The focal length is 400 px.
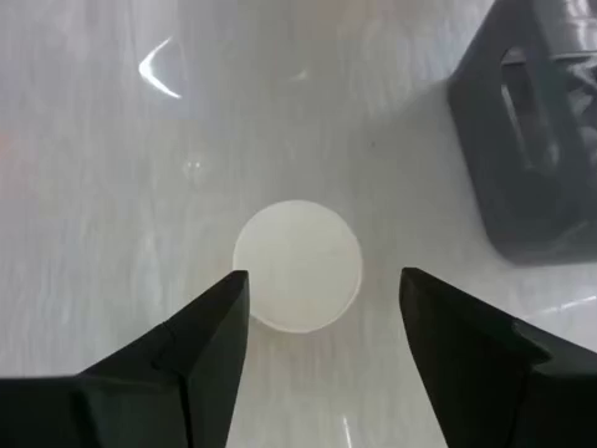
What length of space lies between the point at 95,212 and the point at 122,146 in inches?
1.46

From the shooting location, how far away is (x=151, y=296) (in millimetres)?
191

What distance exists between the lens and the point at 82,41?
0.728 feet

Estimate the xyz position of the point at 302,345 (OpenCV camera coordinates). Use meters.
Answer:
(0.002, 0.058, 0.193)

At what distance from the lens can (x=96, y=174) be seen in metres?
0.20

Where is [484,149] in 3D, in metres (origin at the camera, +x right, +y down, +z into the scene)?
(0.094, -0.038, 0.204)

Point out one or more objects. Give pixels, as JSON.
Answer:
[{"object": "medicine bottle", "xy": [297, 266]}]

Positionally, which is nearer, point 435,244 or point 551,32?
point 551,32

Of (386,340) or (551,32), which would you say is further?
(386,340)

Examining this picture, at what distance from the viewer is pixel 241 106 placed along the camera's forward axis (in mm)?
221

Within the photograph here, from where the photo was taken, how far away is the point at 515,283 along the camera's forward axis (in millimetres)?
211

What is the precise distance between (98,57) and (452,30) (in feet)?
0.69

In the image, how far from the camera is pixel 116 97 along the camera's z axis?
21.5cm

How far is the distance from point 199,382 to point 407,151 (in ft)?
0.62

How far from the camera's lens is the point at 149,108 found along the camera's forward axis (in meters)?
0.22

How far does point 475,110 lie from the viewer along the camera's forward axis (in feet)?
0.68

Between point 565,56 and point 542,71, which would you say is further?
point 565,56

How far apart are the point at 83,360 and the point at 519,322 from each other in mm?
181
